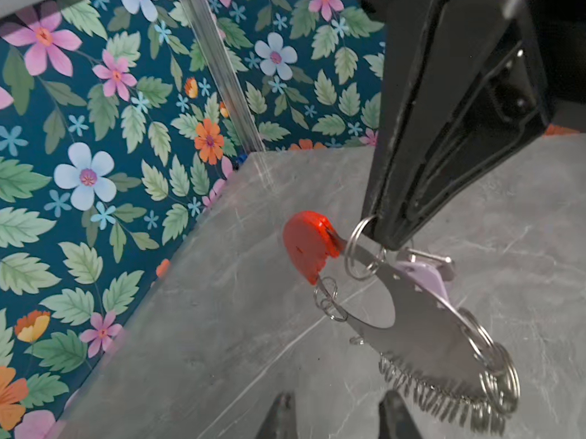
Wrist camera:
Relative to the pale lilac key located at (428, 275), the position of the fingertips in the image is lower.
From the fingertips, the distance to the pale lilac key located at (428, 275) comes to 6.3 cm.
